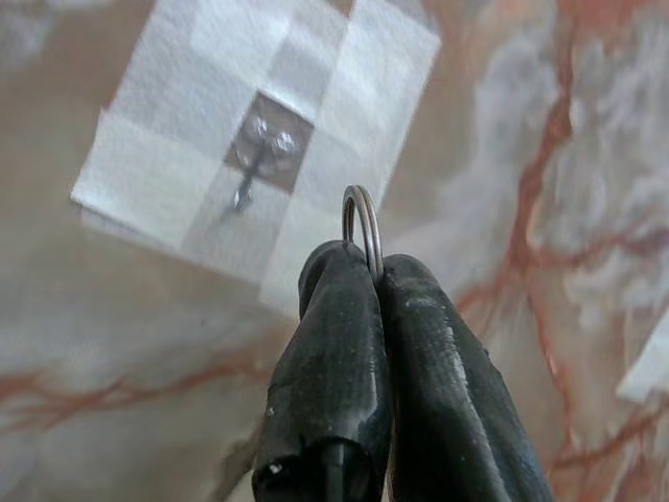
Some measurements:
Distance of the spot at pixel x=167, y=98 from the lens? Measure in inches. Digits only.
4.8
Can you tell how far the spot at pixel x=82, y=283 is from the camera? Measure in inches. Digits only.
5.2
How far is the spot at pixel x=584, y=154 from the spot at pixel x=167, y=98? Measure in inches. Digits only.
7.3
